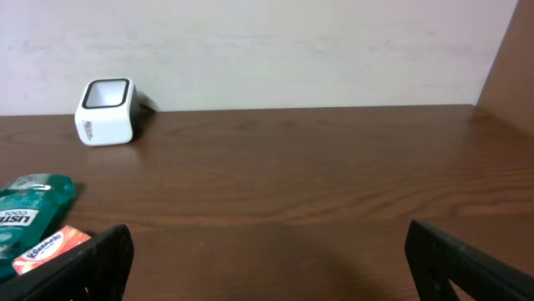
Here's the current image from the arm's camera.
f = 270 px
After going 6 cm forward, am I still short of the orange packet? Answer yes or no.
Yes.

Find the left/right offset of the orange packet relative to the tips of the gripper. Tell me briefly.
Estimate: 19.4 cm to the left.

